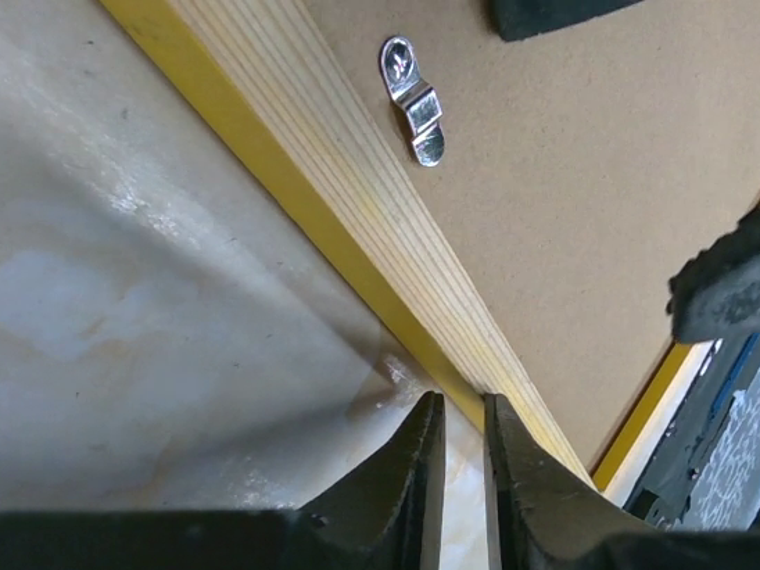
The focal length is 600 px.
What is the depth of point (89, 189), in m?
0.08
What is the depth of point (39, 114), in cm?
7.6
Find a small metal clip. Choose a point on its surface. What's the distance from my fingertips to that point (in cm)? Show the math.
Where the fingertips would meet: pixel (463, 410), depth ~ 14.9 cm
Small metal clip: pixel (411, 90), depth ~ 11.1 cm
Ahead = object depth - fingertip depth = 11.1 - 14.9 = -3.8 cm
Right of the fingertips ~ -1.0 cm
Down from the fingertips ~ -6.4 cm
Straight-line distance = sqrt(ahead**2 + right**2 + down**2) = sqrt((-3.8)**2 + (-1.0)**2 + (-6.4)**2) = 7.5 cm
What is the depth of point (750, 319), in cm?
7.1
